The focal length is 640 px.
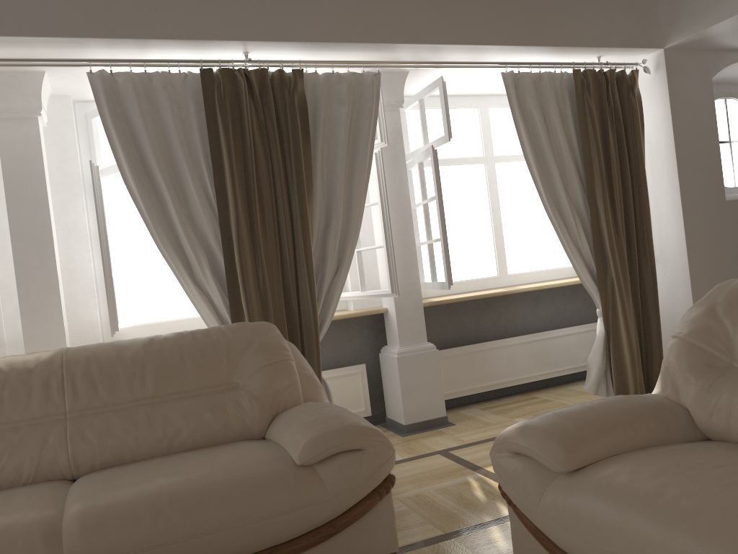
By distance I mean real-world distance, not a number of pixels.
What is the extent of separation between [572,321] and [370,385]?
69.6 inches

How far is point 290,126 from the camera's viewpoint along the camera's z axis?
343 cm

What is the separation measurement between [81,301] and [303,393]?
179 cm

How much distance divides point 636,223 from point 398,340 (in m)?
1.80

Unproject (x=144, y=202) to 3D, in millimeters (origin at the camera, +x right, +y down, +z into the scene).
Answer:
(-1133, -376, 3225)

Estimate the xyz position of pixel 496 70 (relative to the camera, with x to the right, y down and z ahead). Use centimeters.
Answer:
(87, -140, 433)

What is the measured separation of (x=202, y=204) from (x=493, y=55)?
2.05 m

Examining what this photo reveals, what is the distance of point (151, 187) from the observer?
10.8 feet

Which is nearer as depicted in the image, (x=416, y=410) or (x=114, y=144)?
(x=114, y=144)

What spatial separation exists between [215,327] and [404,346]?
162cm

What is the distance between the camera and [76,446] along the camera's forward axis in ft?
7.55

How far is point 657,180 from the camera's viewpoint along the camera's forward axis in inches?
176

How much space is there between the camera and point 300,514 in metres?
2.05

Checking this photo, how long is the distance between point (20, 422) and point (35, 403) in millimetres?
79

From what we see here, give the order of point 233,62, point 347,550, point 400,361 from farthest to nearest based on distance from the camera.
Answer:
point 400,361 > point 233,62 > point 347,550

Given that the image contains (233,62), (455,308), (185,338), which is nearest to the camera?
(185,338)

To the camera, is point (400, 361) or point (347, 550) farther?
point (400, 361)

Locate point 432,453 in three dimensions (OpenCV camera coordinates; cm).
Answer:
(36, 99, 358)

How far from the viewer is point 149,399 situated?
97.3 inches

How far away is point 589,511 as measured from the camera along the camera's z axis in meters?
1.60

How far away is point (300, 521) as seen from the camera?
6.72ft

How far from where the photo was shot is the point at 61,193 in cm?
375

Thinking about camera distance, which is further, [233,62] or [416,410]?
[416,410]
